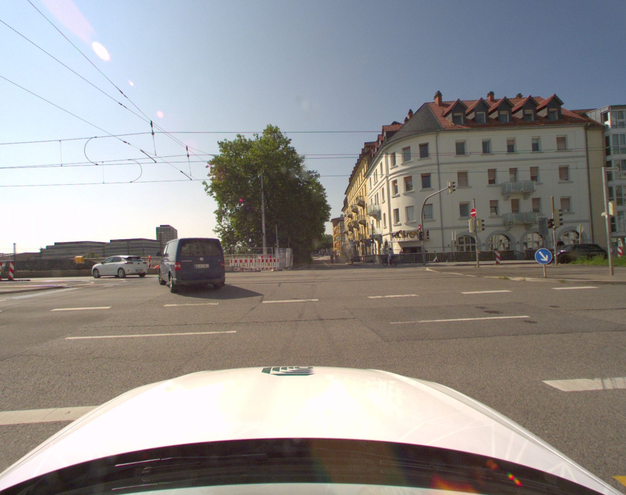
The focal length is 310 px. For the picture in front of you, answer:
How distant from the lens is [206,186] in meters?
34.2

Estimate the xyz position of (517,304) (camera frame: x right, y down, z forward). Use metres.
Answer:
(4.83, 1.36, 8.05)

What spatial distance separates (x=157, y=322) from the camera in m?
6.44

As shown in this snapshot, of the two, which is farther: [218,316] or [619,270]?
[619,270]

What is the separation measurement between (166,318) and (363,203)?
2153 inches

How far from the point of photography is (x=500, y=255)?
91.7 ft

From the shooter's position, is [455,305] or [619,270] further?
[619,270]

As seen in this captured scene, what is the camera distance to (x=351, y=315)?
7.14 meters

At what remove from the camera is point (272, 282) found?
13332 millimetres

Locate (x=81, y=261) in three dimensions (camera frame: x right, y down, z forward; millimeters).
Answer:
(-24885, 1521, 31324)

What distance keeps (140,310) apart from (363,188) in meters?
54.8

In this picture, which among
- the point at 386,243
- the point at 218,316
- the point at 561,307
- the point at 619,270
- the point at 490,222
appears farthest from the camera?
the point at 386,243

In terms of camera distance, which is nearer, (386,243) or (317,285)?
(317,285)

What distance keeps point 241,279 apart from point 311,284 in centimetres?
444

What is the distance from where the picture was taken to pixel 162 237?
5523cm

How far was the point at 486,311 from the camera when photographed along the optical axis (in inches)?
288

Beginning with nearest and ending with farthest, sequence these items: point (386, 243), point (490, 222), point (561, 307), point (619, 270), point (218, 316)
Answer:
point (218, 316) < point (561, 307) < point (619, 270) < point (490, 222) < point (386, 243)

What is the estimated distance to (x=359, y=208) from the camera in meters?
66.6

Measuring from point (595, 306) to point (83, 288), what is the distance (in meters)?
16.4

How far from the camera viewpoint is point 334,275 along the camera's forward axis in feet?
54.3

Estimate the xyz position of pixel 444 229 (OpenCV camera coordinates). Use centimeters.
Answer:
(1410, -199, 3605)

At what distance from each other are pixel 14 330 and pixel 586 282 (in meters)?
16.6

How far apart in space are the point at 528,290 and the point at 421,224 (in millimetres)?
20579
